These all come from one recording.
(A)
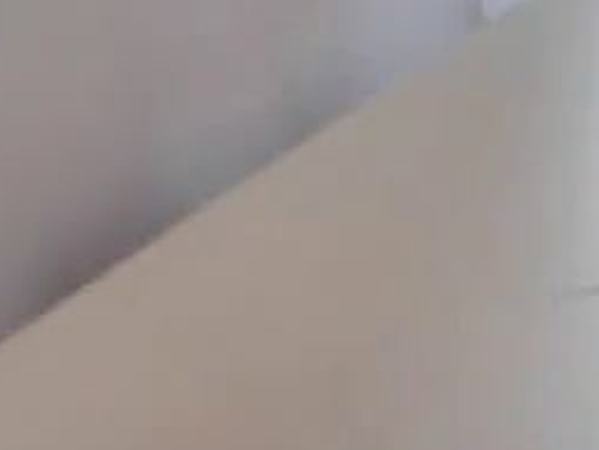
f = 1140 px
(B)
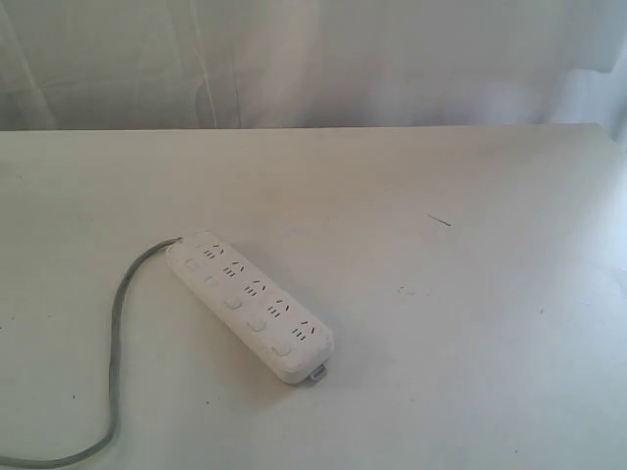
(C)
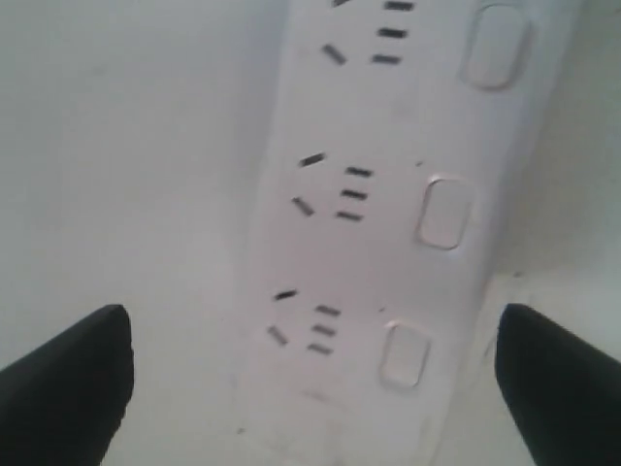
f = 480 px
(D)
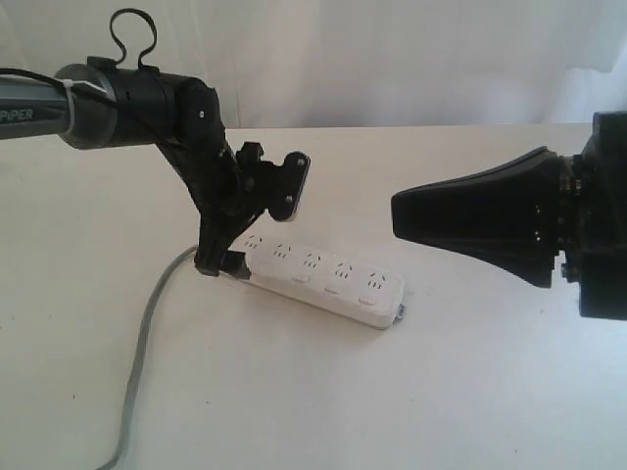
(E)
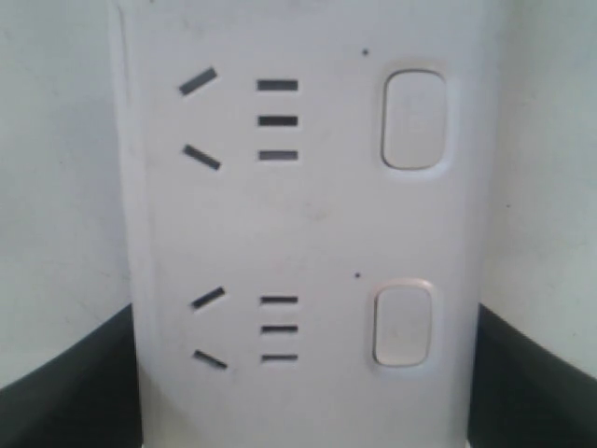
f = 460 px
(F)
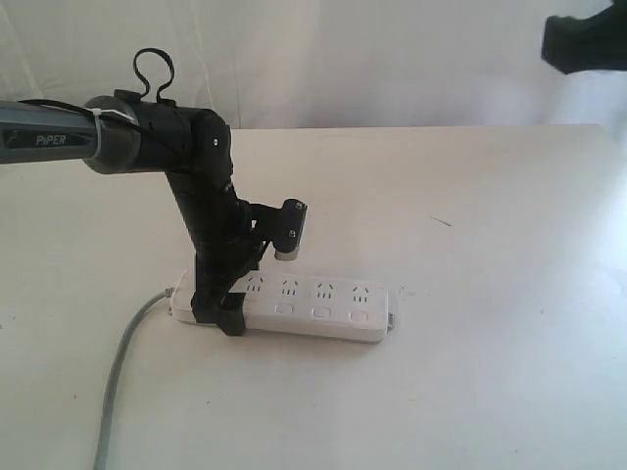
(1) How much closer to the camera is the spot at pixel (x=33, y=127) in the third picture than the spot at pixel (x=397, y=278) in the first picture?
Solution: 0.518 m.
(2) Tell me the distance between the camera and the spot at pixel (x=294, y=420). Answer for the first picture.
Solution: 0.657 m.
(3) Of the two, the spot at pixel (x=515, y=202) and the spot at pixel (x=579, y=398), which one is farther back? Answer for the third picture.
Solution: The spot at pixel (x=515, y=202).
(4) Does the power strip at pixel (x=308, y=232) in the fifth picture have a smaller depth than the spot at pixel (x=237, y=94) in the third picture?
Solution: Yes.
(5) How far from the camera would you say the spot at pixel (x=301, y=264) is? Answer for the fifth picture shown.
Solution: 0.073 m.
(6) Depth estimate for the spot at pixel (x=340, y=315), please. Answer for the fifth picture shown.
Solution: 0.076 m.
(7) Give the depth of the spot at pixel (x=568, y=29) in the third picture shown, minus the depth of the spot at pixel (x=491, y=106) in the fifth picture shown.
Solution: 0.047 m.
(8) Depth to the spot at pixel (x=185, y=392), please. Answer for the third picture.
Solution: 0.222 m.
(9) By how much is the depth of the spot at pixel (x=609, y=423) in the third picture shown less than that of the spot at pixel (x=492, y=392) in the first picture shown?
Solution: 0.567 m.
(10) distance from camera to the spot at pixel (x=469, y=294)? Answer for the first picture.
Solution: 0.718 m.
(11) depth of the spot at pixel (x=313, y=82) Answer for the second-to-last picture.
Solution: 0.067 m.
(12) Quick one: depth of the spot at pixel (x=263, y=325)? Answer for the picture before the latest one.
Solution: 0.077 m.
